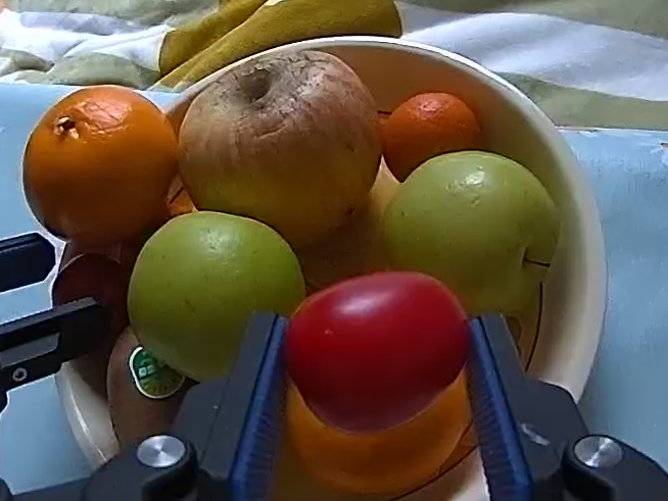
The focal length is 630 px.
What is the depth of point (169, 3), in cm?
66.0
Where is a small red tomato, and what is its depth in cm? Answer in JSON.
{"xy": [373, 347], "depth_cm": 10.7}
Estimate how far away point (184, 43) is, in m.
0.618
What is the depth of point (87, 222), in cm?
19.8
